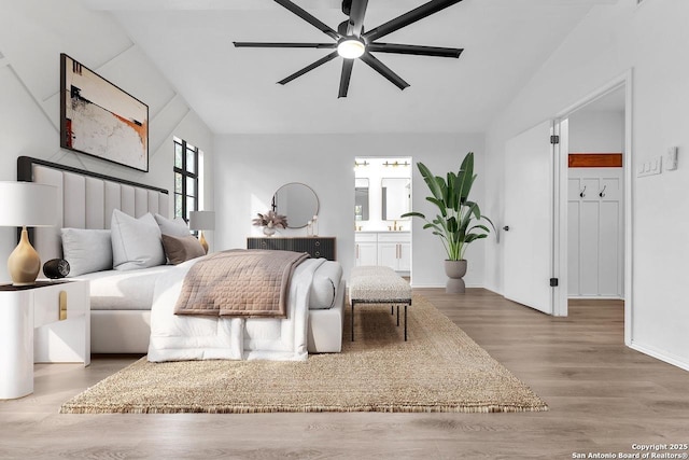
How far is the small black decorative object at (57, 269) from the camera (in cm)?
228.5
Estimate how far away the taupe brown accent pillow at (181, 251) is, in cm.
339.3
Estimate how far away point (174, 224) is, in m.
3.752
